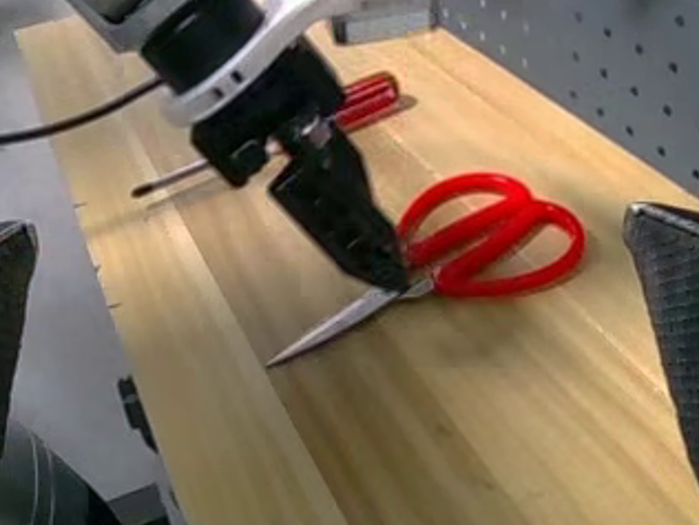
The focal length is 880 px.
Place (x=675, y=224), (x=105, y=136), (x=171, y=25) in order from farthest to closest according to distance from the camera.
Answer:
(x=105, y=136) → (x=171, y=25) → (x=675, y=224)

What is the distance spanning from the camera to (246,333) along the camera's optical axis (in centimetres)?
41.2

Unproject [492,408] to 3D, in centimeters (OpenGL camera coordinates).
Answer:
(5.6, -5.8, -36.3)

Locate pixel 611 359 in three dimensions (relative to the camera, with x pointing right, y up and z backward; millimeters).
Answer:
(107, -39, -375)

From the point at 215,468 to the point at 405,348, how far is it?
0.323 ft

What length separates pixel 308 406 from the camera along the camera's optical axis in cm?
37.4

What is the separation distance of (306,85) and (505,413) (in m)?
0.155

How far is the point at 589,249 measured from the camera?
0.426m

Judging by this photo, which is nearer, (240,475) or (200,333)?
(240,475)

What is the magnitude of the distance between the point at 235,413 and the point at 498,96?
27.6 cm

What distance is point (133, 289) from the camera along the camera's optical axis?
1.466ft

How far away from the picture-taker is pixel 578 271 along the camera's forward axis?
1.369 ft

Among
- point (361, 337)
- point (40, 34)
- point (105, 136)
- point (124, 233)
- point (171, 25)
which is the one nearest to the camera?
point (171, 25)

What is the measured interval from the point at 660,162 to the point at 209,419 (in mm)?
271

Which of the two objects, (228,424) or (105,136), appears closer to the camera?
(228,424)

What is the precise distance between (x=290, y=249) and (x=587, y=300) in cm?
14.8

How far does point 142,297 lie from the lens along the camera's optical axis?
43.9 centimetres

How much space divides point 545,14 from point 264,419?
0.298m

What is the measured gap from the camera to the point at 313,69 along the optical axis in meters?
0.359

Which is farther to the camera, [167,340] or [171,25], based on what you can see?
[167,340]

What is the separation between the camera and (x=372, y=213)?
1.270ft

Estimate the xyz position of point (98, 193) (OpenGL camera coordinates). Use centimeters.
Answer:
(-15.4, 4.2, -52.1)

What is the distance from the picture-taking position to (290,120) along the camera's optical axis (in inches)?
14.37
